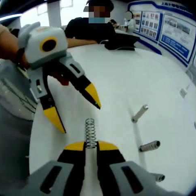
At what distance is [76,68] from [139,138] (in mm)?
198

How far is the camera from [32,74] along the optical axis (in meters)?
0.111

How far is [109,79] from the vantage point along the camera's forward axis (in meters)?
0.276

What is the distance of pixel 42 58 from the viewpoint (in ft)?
0.342

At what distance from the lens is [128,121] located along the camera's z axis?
18.7 centimetres

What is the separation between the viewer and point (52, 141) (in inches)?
5.70

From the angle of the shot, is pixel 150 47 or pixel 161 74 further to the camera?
pixel 150 47

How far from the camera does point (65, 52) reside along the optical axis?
13.4cm

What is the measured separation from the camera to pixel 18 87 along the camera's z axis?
16.2cm

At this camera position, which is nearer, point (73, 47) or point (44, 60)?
point (44, 60)

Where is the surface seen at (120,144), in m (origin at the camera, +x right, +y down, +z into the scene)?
(0.048, 0.094, 0.154)

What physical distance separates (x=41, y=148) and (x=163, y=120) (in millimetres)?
319

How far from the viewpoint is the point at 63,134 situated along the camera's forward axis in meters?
0.159

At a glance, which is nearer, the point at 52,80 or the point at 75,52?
the point at 52,80

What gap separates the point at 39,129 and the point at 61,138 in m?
0.063

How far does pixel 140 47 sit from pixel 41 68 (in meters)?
3.764

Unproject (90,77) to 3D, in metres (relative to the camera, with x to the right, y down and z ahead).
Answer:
(-0.026, -0.069, 0.280)
